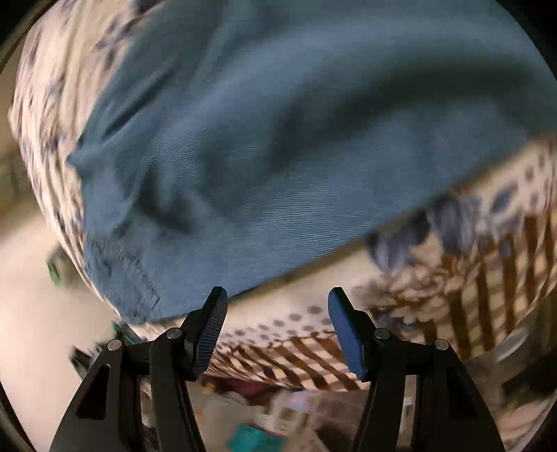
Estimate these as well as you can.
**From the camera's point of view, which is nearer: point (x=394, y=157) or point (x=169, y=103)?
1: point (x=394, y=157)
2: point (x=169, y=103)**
1

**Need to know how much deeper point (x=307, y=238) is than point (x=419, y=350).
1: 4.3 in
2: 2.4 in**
2

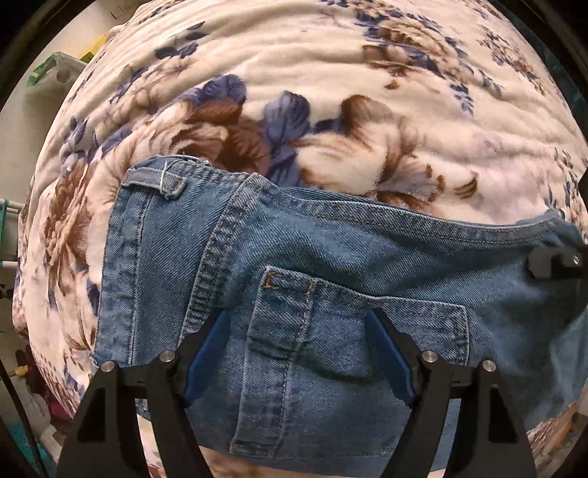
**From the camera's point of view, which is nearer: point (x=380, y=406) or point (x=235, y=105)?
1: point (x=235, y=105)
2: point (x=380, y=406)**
2

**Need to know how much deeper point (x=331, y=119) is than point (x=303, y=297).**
1.2 in.

